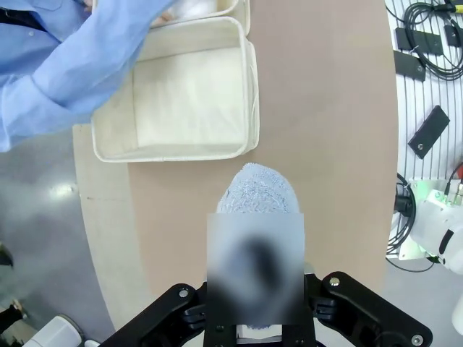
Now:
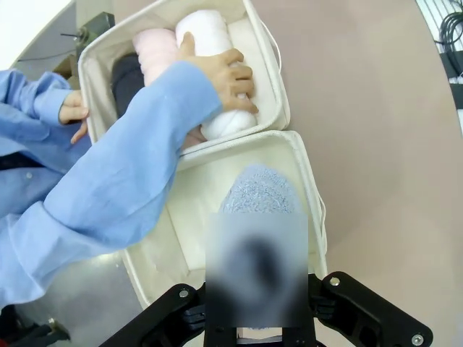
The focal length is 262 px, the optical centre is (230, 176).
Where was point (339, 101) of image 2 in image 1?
[291, 28]
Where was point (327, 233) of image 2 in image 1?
[261, 129]
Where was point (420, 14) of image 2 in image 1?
out of view
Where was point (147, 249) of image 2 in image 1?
[109, 112]
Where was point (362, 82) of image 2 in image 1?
[313, 18]
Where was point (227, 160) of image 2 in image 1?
[192, 56]
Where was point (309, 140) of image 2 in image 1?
[260, 51]
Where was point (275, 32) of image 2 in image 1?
out of view
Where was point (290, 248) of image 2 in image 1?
on the gripper
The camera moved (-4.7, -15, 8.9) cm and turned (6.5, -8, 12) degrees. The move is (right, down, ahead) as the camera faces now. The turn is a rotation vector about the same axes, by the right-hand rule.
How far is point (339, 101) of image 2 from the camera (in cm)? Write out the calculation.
In image 1: (291, 28)
Lens distortion: too large to triangulate
Depth ≈ 38.3 cm
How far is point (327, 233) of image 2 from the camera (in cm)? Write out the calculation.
In image 1: (261, 129)
Lens distortion: too large to triangulate
Depth ≈ 41.6 cm
